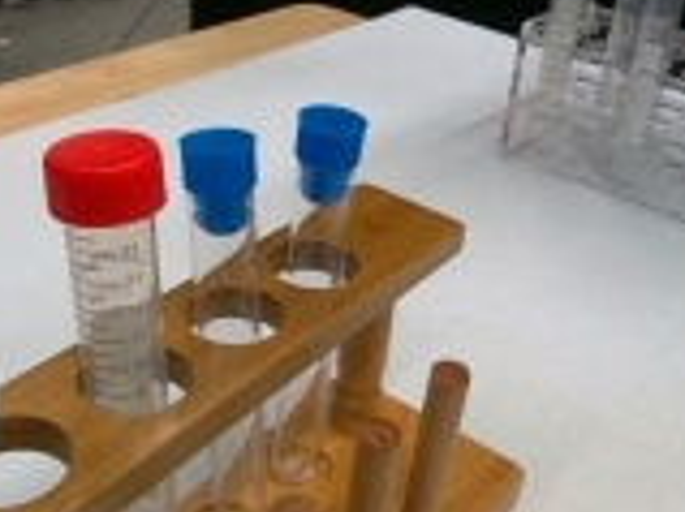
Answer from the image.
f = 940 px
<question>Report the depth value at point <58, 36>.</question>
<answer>90.1 in.</answer>
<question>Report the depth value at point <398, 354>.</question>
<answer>13.6 in.</answer>
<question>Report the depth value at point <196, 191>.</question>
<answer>7.7 in.</answer>
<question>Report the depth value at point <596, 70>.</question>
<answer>17.9 in.</answer>
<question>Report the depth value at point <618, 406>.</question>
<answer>13.1 in.</answer>
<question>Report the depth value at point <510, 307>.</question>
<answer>14.9 in.</answer>
